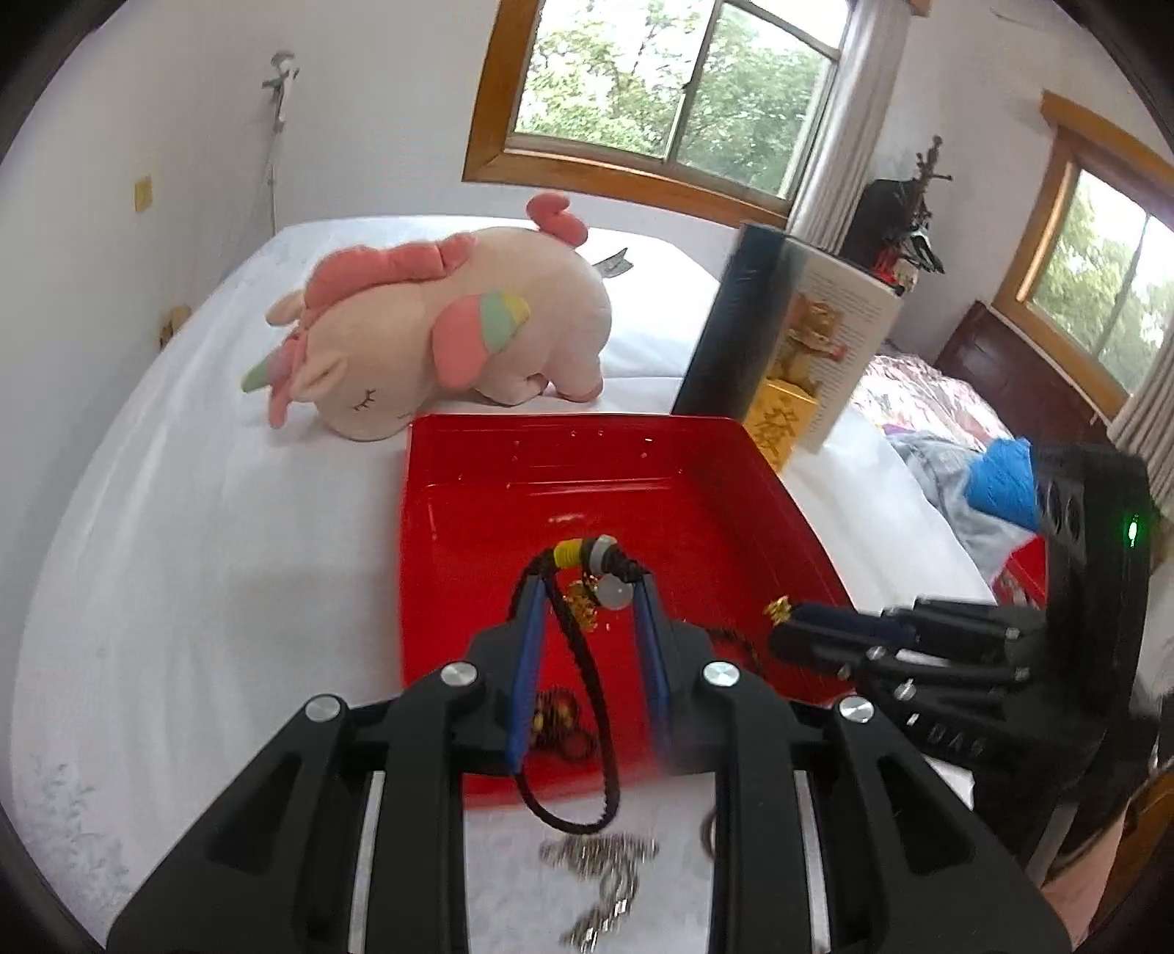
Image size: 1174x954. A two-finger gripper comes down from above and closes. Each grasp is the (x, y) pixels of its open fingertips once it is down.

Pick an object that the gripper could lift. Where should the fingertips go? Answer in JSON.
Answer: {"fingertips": [[555, 766], [566, 815]]}

